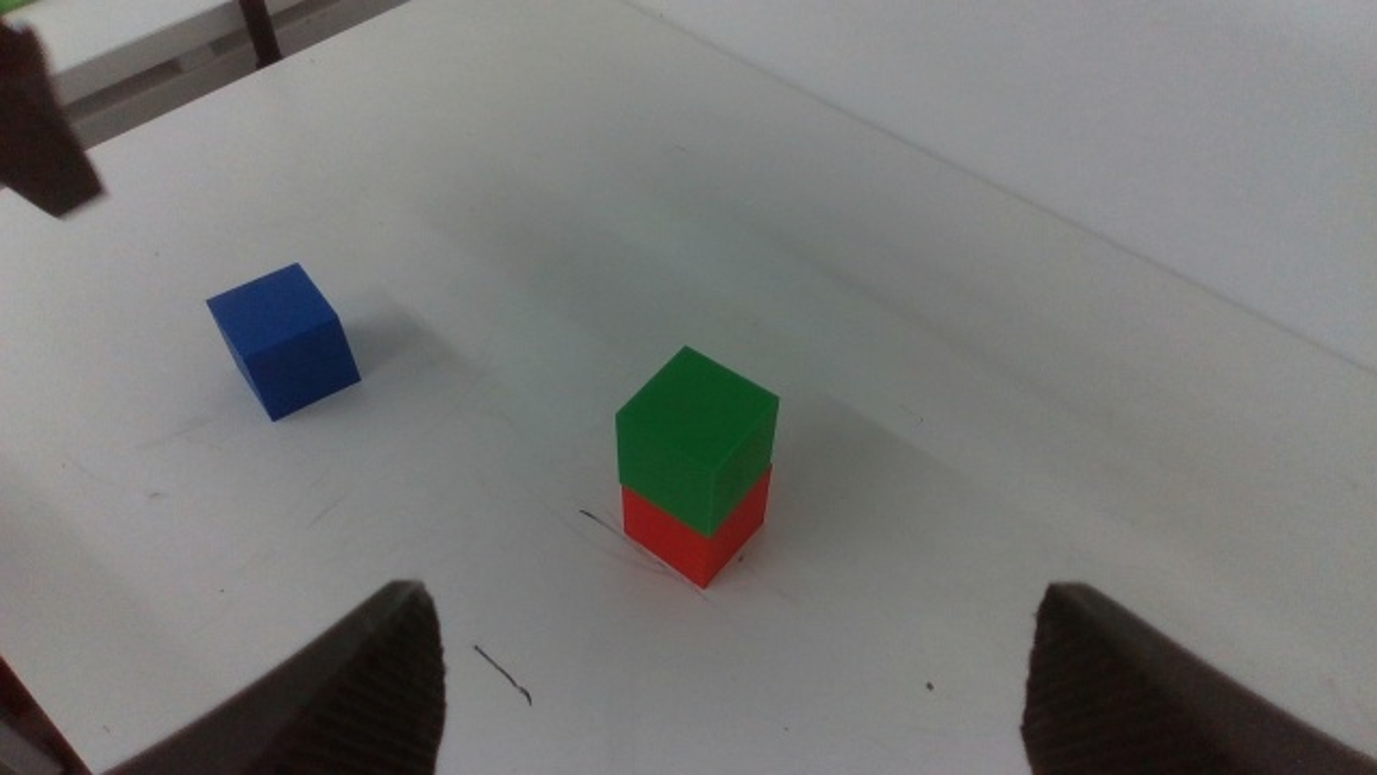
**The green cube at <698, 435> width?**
6.4 centimetres wide.

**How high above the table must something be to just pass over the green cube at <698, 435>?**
It reaches 10.5 centimetres.

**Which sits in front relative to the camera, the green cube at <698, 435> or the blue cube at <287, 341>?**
The green cube is in front.

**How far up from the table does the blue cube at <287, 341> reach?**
It stands 5.5 centimetres high.

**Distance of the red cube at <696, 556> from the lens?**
43.6 centimetres from the camera.

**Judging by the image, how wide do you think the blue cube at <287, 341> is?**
5.1 centimetres or so.

